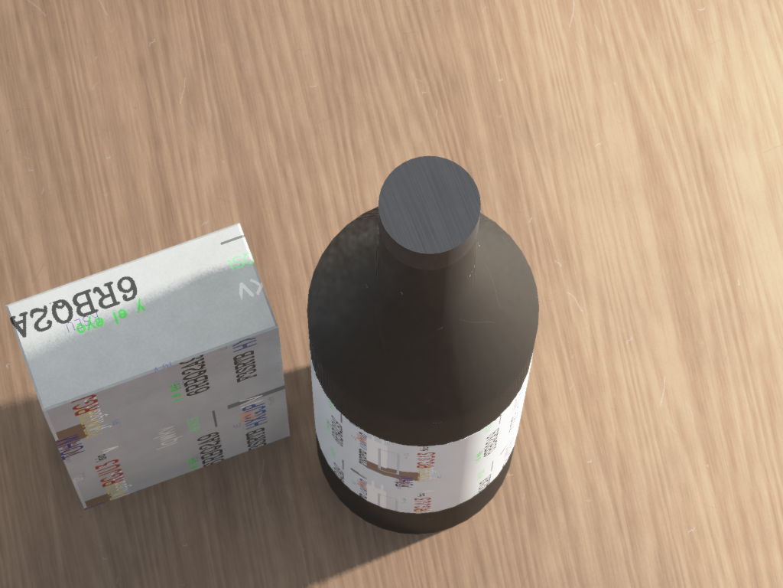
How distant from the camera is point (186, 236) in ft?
4.078

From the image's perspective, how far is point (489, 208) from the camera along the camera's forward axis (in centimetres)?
124.7

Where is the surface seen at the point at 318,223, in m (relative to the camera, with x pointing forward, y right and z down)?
(1.245, -0.029, -0.028)

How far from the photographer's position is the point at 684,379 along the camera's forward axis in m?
1.229

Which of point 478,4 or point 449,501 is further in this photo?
point 478,4

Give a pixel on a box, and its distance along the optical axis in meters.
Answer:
[156,365], 1.062 meters

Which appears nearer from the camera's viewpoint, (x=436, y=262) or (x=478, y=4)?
(x=436, y=262)

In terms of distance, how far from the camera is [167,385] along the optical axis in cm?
108.5

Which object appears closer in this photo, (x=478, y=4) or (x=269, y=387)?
(x=269, y=387)

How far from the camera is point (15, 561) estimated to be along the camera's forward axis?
120.8 centimetres

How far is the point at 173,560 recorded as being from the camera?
1209mm

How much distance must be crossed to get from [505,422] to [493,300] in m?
0.094

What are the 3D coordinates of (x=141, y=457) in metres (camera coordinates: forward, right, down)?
(1.167, -0.092, 0.060)

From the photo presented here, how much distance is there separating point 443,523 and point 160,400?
0.487ft

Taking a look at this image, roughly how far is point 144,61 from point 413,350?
0.300 m

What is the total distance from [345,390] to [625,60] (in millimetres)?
282

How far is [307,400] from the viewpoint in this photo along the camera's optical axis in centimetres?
122.6

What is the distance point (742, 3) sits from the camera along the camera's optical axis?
1.270m
